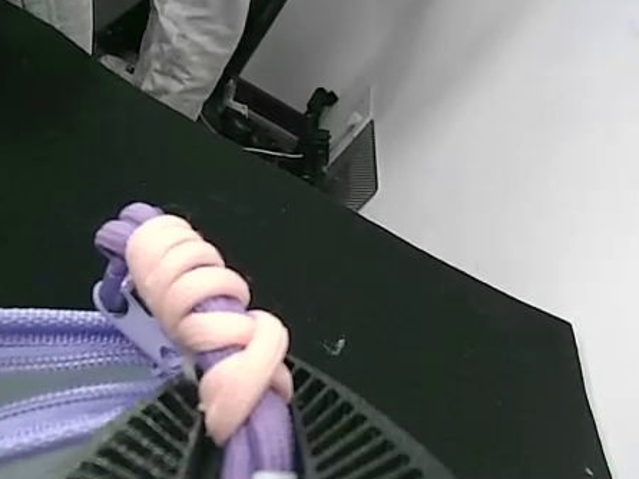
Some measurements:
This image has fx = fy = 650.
### Please compare the spot at pixel [429, 88] and the spot at pixel [532, 342] and say which is nearer to the camera. Answer in JSON.
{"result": "spot at pixel [532, 342]"}

### Q: distance between the spot at pixel [335, 27] and the spot at pixel [324, 63] in centimeters? Answer in JSON.
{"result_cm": 11}

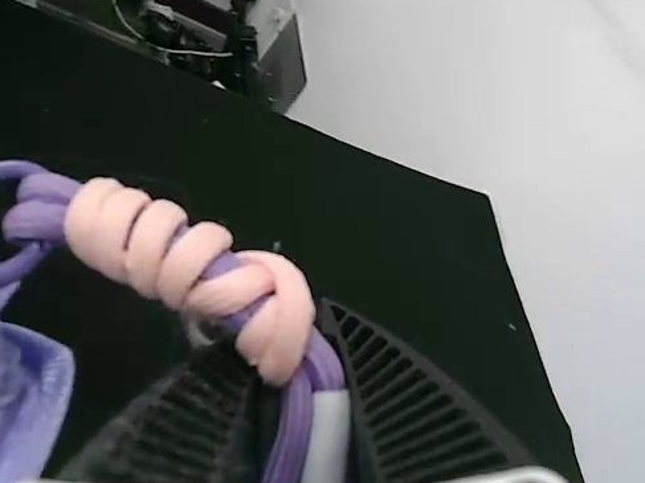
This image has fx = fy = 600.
### Please compare the spot at pixel [107, 330] and the spot at pixel [485, 465] and say which is nearer to the camera. Answer in JSON.
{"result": "spot at pixel [485, 465]"}

### Q: distance between the spot at pixel [485, 465] and the spot at pixel [616, 37] in centimeters? Answer in JSON.
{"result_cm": 74}

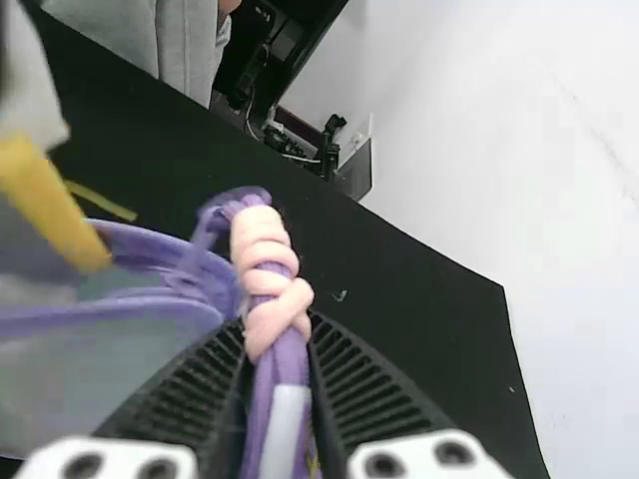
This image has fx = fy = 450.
### Please compare the spot at pixel [554, 354] and the spot at pixel [447, 43] and say which is nearer to the camera. Answer in JSON.
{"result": "spot at pixel [554, 354]"}

### Q: distance between the spot at pixel [442, 78] and the spot at pixel [554, 354] in centimeters? Answer in JSON.
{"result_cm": 90}

